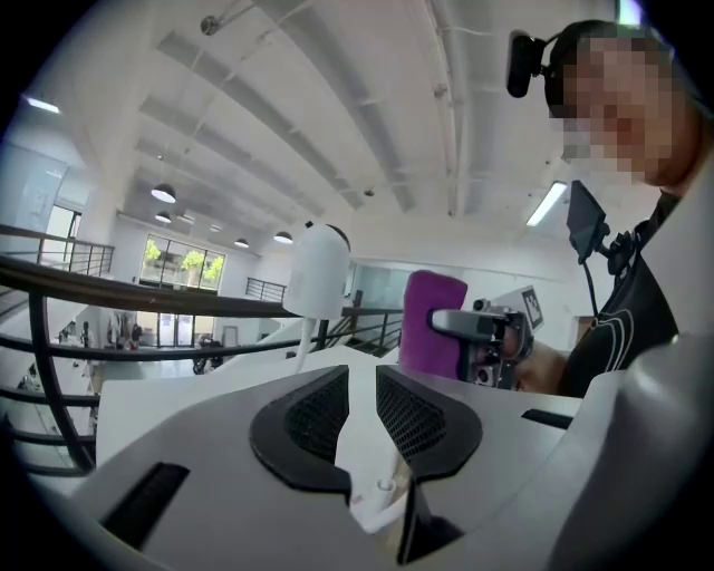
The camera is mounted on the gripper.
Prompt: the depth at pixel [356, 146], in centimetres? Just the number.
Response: 271.8

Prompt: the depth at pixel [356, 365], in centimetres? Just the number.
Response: 89.6

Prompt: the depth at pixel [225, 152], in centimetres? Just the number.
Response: 264.4

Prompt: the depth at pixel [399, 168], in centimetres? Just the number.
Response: 301.0

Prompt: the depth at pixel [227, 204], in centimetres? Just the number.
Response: 494.0

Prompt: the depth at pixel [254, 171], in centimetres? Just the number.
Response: 340.7

